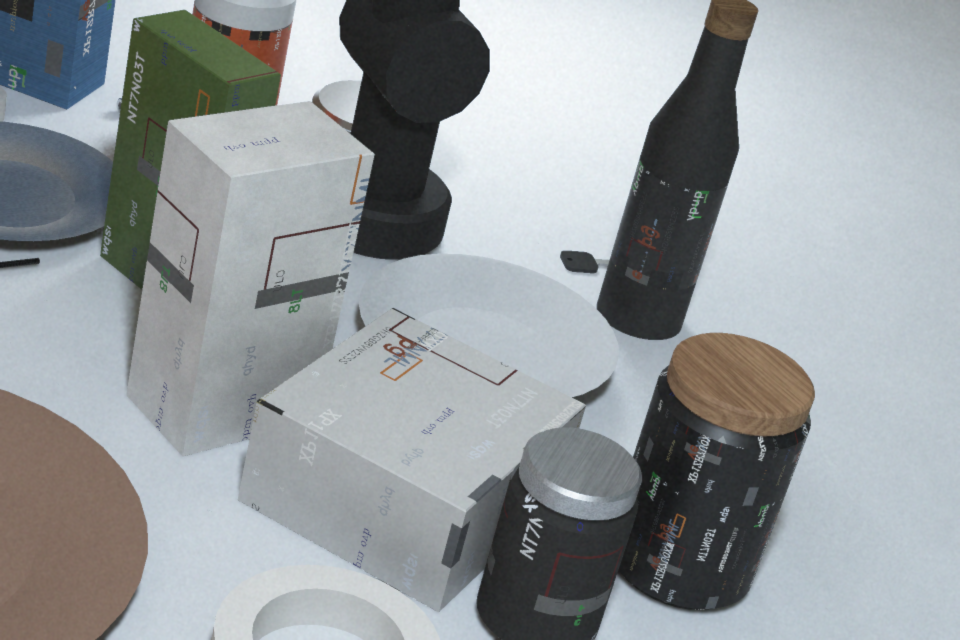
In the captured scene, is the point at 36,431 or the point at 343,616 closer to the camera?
the point at 343,616

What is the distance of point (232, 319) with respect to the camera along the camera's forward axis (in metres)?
1.064

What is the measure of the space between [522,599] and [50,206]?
18.40 inches

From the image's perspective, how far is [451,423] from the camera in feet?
3.485

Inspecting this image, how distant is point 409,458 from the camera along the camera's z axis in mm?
1027

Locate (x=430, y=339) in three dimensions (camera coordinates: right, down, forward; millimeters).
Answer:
(-28, 11, 1129)

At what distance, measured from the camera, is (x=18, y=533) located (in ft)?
3.308

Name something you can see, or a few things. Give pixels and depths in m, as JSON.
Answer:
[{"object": "box", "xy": [243, 265], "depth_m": 1.047}, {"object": "bottle", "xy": [679, 185], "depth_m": 1.258}]

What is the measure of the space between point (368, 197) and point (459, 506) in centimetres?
37.6

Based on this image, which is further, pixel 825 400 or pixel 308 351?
pixel 825 400

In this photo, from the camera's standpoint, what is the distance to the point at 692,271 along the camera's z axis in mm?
1300

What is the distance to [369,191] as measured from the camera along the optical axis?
1.325m

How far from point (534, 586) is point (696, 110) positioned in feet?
1.243

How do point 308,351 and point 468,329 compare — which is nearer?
point 308,351

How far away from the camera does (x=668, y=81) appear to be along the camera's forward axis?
169.3 centimetres

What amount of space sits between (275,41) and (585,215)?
262 mm

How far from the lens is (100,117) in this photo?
1.414 meters

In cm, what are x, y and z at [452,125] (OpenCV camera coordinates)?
(-2.1, -15.0, 152.8)
